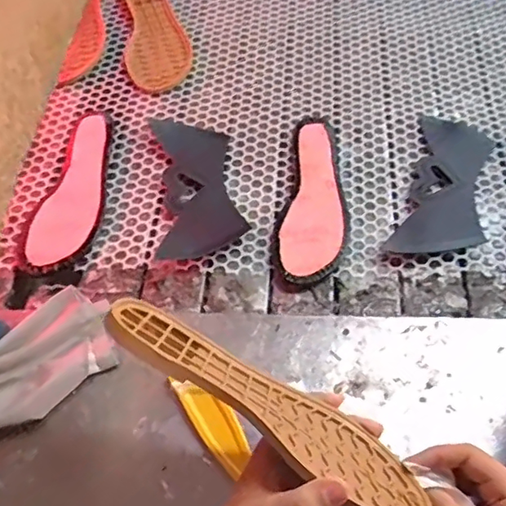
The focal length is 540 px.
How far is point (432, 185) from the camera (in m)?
0.597
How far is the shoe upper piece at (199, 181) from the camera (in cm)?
61.2
